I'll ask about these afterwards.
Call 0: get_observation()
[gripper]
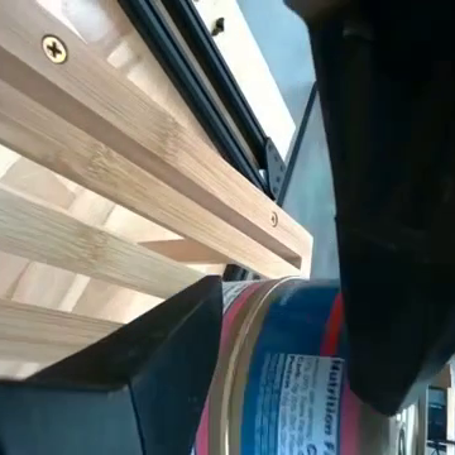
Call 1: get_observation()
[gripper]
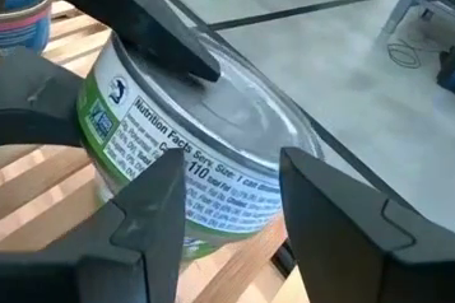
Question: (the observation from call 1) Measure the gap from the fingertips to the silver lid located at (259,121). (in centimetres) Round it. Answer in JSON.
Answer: {"result_cm": 3}

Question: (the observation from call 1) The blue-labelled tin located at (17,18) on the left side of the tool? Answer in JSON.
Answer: {"result": true}

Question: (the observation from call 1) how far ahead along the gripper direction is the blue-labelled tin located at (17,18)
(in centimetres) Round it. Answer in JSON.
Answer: {"result_cm": 16}

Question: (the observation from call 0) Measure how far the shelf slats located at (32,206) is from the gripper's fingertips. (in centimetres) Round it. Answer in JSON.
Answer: {"result_cm": 9}

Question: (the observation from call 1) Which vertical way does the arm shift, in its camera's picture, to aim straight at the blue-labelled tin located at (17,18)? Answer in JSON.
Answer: {"result": "up"}

